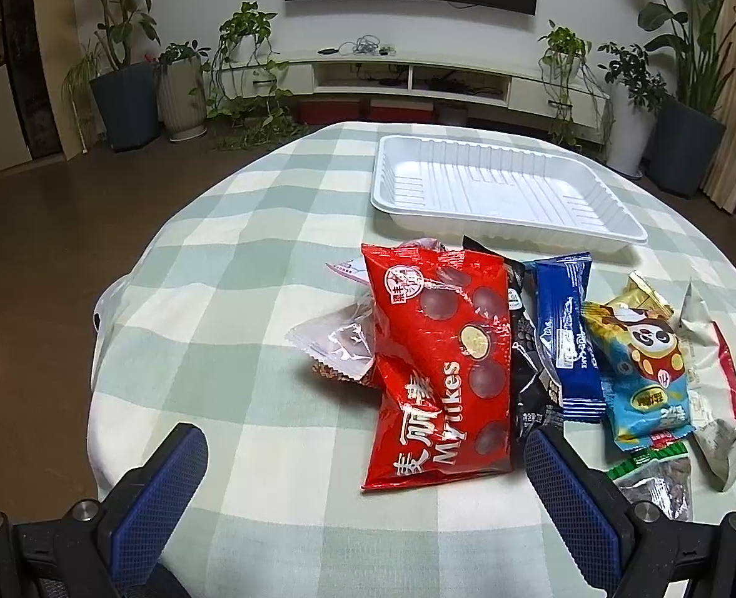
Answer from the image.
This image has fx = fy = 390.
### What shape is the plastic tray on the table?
Rectangular with rounded corners

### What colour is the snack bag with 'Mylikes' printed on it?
Red

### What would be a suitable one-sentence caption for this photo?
Assorted packaged snacks lie beside a plastic tray on a cloth-covered table in a living room.

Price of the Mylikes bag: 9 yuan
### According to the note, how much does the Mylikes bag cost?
9 yuan

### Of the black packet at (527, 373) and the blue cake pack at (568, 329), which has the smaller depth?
the black packet

